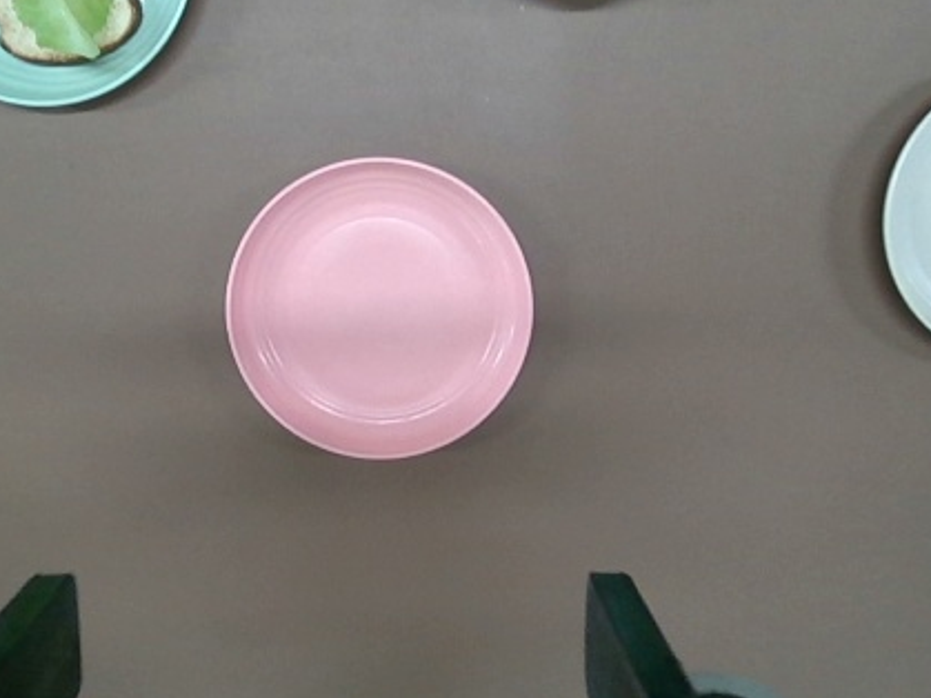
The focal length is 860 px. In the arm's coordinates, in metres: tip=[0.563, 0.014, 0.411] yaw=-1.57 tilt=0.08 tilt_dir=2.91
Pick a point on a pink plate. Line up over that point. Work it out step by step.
Pink plate: pixel (378, 281)
Spot straight below the gripper: (385, 258)
Offset right in the image ≈ -0.005 m
Offset up in the image ≈ -0.015 m
Image right, in the arm's axes = (cos(yaw), sin(yaw)) = (cos(-1.57), sin(-1.57)) = (0.001, -1.000)
Image up, in the arm's axes = (-sin(yaw), cos(yaw)) = (1.000, 0.001)
Move = offset right × image right + offset up × image up = -0.005 × (0.001, -1.000) + (-0.015) × (1.000, 0.001) = (-0.015, 0.005) m
Target = tip + move = (0.563, 0.014) + (-0.015, 0.005) = (0.548, 0.019) m
Distance to move = √((-0.015)² + 0.005²) = 0.016 m
Lined up before the move (within 0.02 m)? 0.016 < 0.02, so yes
